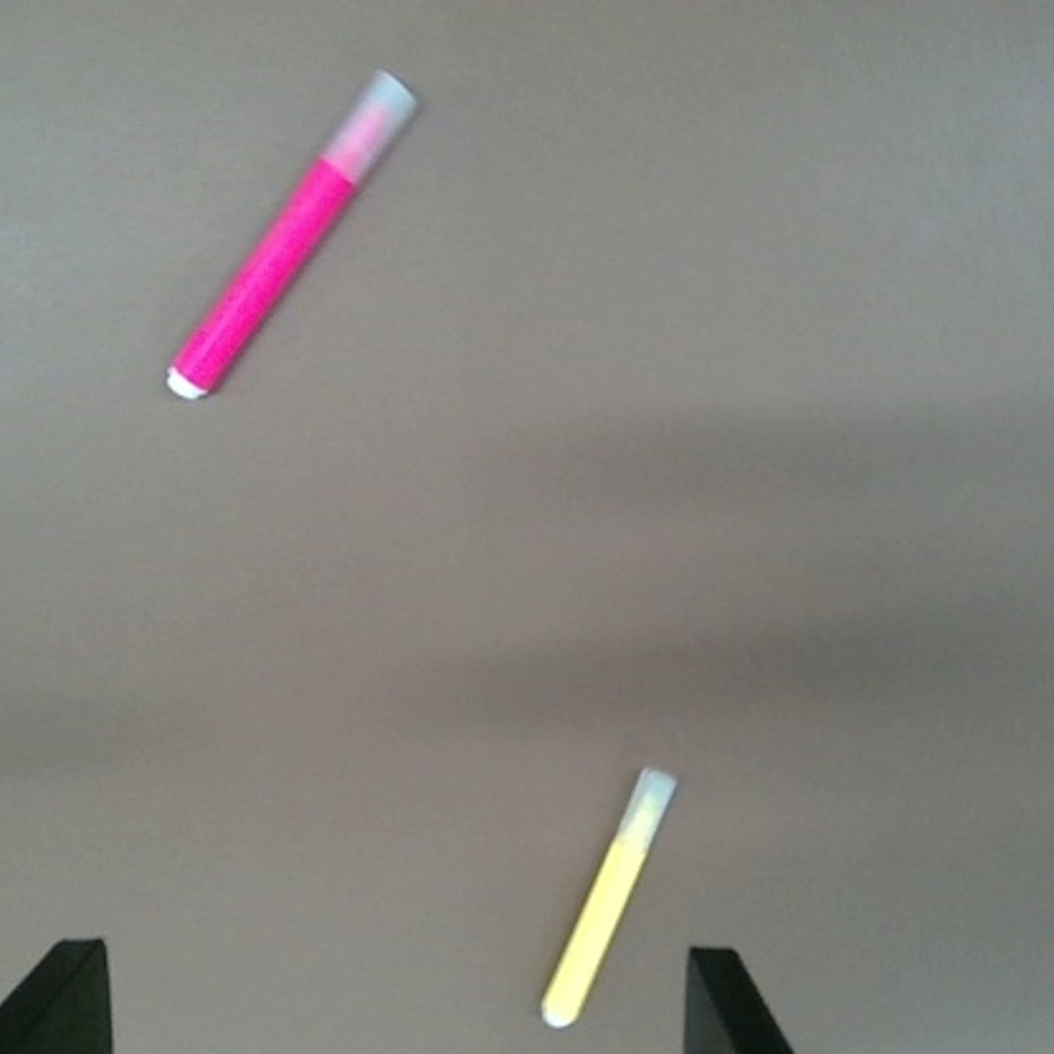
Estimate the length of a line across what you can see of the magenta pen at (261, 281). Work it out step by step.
True size ≈ 13.6 cm
Edges: (180, 396), (401, 84)
Size in the image = √((401 - 180)² + (396 - 84)²) = 382 px
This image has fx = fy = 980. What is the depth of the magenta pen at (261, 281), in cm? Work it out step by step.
Depth = focal length × true size / size in the image = 980 × 13.6 / 382 = 34.9 cm
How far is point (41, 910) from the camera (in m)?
0.436
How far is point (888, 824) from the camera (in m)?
0.437
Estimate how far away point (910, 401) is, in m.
0.383
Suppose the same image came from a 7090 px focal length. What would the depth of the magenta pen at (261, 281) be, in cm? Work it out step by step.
Depth = focal length × true size / size in the image = 7090 × 13.6 / 382 = 252.4 cm
